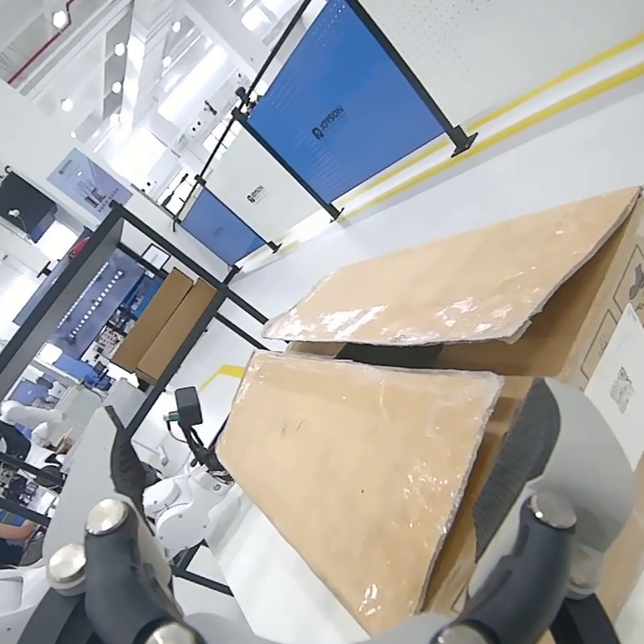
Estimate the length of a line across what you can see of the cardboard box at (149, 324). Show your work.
Actual size ≈ 28.1 cm
Edges: (121, 367), (184, 273)
Size in the image = √((184 - 121)² + (367 - 273)²) = 113 px
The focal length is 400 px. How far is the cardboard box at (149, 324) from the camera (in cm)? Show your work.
Distance = focal length · actual size / size in the image = 400 · 28.1 / 113 = 99.5 cm
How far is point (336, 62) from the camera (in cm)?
213.2
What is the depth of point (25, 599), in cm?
54.8
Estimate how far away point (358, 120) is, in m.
2.416
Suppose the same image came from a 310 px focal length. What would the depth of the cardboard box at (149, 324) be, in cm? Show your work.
Distance = focal length · actual size / size in the image = 310 · 28.1 / 113 = 77.1 cm
